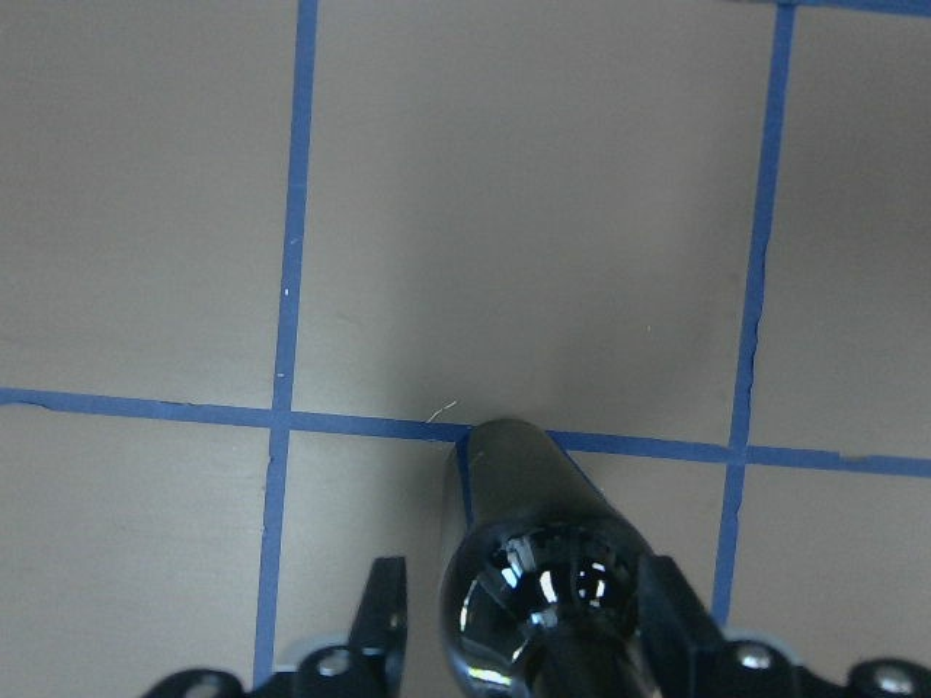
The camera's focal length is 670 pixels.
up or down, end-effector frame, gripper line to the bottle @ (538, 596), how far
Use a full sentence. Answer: Viewed through the wrist-mounted camera, the bottle @ (538, 596) is displaced vertically from the gripper's boresight by 0.9 centimeters down.
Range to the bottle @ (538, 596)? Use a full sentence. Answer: From the viewpoint of this photo, the bottle @ (538, 596) is 17.7 centimeters away.
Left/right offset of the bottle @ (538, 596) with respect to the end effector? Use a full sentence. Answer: The horizontal offset in the image from the tool tip to the bottle @ (538, 596) is 0.6 centimeters to the right.
